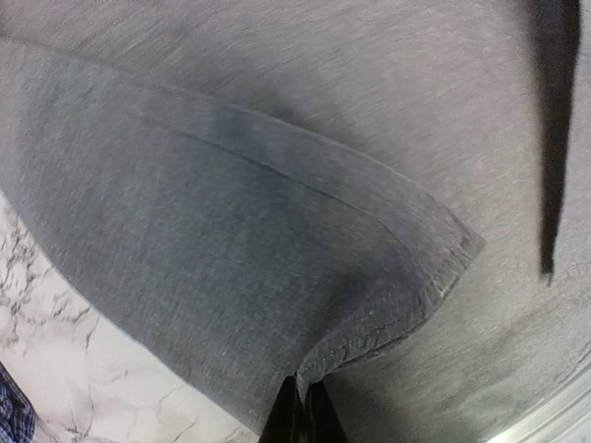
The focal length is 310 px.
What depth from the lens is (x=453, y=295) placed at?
4.02 inches

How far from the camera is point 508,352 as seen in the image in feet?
0.350

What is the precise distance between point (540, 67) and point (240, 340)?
0.152m

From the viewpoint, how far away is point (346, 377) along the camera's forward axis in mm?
113

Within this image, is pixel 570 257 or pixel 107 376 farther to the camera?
pixel 107 376

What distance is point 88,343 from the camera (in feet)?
0.386

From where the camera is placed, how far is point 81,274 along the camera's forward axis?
10.9 centimetres

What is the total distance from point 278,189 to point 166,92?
5.1 centimetres

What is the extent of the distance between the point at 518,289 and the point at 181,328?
13.2 cm

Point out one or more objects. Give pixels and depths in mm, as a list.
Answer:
- grey shirt (278, 232): 100 mm

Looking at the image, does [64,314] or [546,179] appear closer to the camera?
[546,179]

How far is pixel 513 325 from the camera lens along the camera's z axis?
0.104 meters

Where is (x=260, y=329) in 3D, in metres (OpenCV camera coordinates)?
(-0.014, 0.036, 0.106)

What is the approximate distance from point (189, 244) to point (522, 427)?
19.5cm

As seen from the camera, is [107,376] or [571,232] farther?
[107,376]

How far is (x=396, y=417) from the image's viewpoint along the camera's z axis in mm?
117

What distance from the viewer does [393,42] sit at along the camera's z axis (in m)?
0.084

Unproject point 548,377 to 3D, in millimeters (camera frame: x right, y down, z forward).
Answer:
(123, 75, 109)
